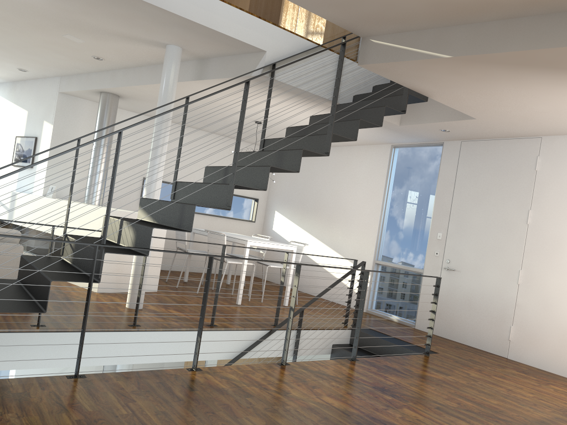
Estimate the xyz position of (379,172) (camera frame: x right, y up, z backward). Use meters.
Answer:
(1.25, 0.70, -6.44)

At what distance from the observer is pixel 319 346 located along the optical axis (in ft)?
16.1

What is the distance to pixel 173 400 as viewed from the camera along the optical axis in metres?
2.46

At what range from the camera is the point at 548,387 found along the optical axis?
154 inches

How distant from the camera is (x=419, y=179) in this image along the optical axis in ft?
19.6

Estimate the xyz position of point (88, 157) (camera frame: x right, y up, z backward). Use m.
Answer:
(-2.63, 0.92, -6.62)

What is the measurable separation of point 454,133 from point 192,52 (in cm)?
283

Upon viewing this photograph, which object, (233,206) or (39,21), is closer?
(39,21)

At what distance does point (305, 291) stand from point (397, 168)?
229 centimetres

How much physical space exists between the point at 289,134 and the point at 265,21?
38.0 inches

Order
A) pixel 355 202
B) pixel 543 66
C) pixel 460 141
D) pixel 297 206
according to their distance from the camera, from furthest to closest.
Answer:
pixel 297 206 > pixel 355 202 > pixel 460 141 > pixel 543 66

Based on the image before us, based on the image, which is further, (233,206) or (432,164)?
(233,206)

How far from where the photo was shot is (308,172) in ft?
24.9

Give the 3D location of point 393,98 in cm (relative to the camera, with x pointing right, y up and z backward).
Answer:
(92, 106, -408)

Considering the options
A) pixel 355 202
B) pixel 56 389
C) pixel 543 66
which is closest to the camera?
pixel 56 389

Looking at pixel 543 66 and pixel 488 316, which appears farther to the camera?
pixel 488 316

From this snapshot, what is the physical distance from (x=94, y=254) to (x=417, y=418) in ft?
6.51

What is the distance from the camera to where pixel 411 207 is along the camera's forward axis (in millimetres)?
6032

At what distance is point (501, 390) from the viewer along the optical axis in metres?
3.61

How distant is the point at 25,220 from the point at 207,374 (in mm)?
4081

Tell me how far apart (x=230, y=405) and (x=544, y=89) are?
3026mm

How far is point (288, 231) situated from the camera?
7819mm

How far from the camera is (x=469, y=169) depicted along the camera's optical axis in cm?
538
